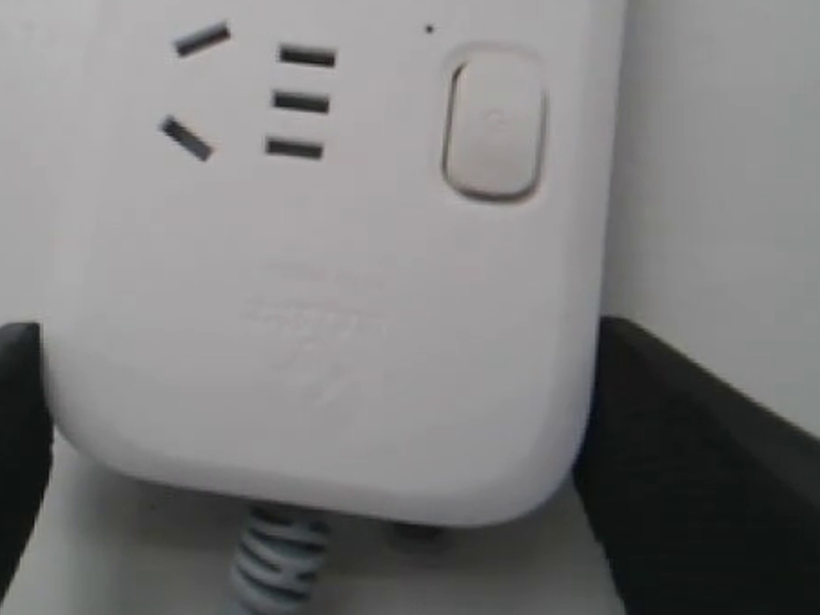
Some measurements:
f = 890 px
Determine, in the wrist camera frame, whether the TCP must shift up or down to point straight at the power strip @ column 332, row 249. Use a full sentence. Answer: In my own camera frame, to point at the power strip @ column 332, row 249 I have to go up.
